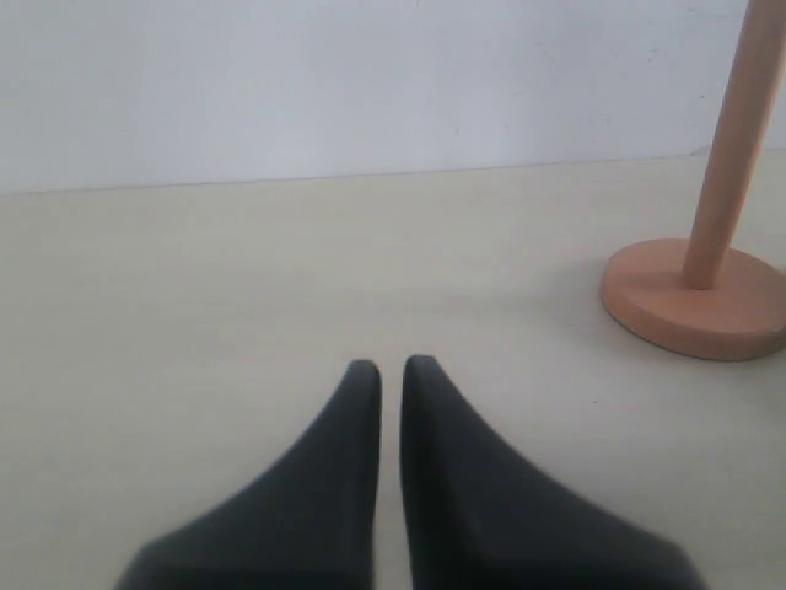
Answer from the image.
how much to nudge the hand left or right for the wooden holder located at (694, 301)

Right 20.7 cm

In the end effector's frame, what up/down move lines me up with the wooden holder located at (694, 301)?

Down 9.7 cm

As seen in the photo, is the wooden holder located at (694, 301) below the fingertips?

No

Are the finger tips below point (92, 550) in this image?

No

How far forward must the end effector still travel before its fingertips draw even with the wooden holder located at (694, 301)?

28.3 cm

